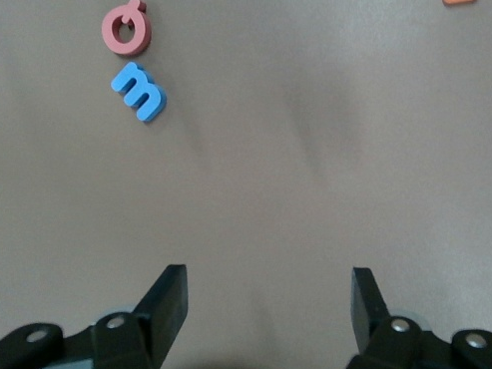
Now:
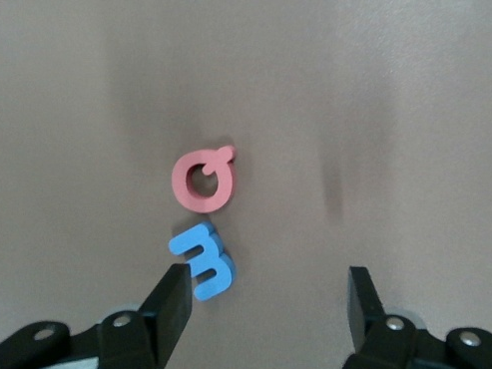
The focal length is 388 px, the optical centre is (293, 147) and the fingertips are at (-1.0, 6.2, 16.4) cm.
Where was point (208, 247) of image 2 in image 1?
[139, 78]
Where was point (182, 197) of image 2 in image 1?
[112, 44]
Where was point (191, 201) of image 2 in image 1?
[118, 46]
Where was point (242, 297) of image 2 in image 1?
[175, 113]
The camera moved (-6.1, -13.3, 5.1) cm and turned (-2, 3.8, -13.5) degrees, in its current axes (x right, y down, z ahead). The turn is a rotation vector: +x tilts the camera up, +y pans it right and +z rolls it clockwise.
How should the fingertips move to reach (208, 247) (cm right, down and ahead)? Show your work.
Match in image 1: (139, 78)
Lens distortion: small
With the camera's turn undone = (139, 78) rotated by (2, -3.8, 13.5) degrees = (130, 23)
Shift in y = 23 - 247 = -224 px
Pixels from centre = 23 - 147 = -124 px
Depth = (focal length * move down - pixels from centre * move ahead) / shift = (388 * (-13.3) - (-124) * 5.1) / (-224) = (-5160.4 - (-632.4)) / (-224) = -4528 / (-224) = 20.2 cm
Right of the camera = (x - centre x) * depth / focal length = (208 - 293) * 20.2 / 388 = -4.4 cm
Down from the camera = (y - centre y) * depth / focal length = (247 - 147) * 20.2 / 388 = 5.2 cm
Offset = (right, down, depth) - fingertips = (-4.4, 5.2, 20.2) - (-1.0, 6.2, 16.4) = (-3.4, -1.0, 3.8) cm
Would the fingertips close on that exact spot? no
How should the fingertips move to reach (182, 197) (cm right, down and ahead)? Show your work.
Match in image 1: (112, 44)
Lens distortion: small
With the camera's turn undone = (112, 44) rotated by (2, -3.8, 13.5) degrees = (110, -19)
Shift in y = -19 - 197 = -216 px
Pixels from centre = -19 - 147 = -166 px
Depth = (focal length * move down - pixels from centre * move ahead) / shift = (388 * (-13.3) - (-166) * 5.1) / (-216) = (-5160.4 - (-846.6)) / (-216) = -4313.8 / (-216) = 20.0 cm
Right of the camera = (x - centre x) * depth / focal length = (182 - 293) * 20.0 / 388 = -5.7 cm
Down from the camera = (y - centre y) * depth / focal length = (197 - 147) * 20.0 / 388 = 2.6 cm
Offset = (right, down, depth) - fingertips = (-5.7, 2.6, 20.0) - (-1.0, 6.2, 16.4) = (-4.7, -3.6, 3.6) cm
Would the fingertips close on that exact spot? no
